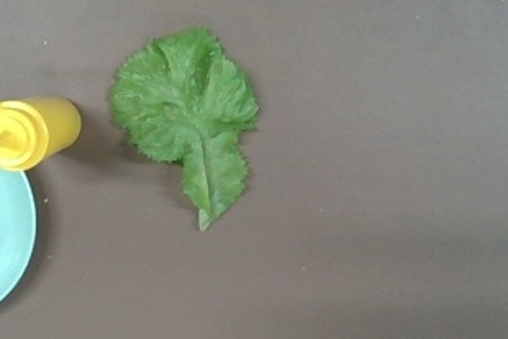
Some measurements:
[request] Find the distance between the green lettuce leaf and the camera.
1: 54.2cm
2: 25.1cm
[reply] 1
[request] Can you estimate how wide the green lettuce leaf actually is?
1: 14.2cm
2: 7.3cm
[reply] 1
